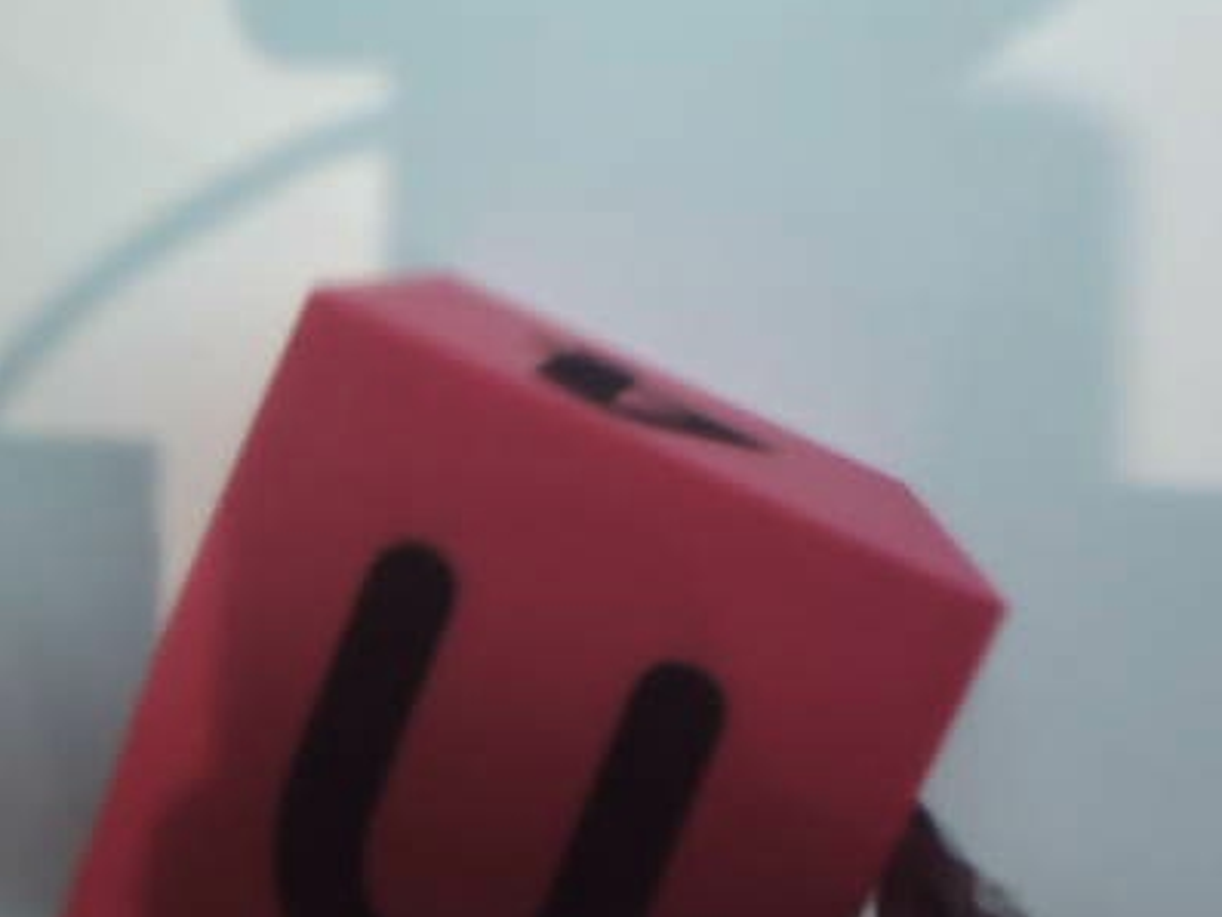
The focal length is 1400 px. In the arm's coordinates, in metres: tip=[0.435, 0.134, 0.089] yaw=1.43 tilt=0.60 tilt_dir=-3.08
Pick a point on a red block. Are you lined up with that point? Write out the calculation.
Red block: at (558, 672)
Going straight down, the gripper lands at: (373, 826)
Offset right in the picture ≈ 0.012 m
Offset up in the picture ≈ 0.012 m
Picture right, in the arm's axes = (cos(yaw), sin(yaw)) = (cos(1.43), sin(1.43)) = (0.140, 0.990)
Picture up, in the arm's axes = (-sin(yaw), cos(yaw)) = (-0.990, 0.140)
Move = offset right · picture right + offset up · picture up = 0.012 · (0.140, 0.990) + 0.012 · (-0.990, 0.140) = (-0.010, 0.014) m
Target = tip + move = (0.435, 0.134) + (-0.010, 0.014) = (0.425, 0.148) m
Distance to move = √((-0.010)² + 0.014²) = 0.017 m
Lined up (within 0.02 m)? 0.017 < 0.02, so yes
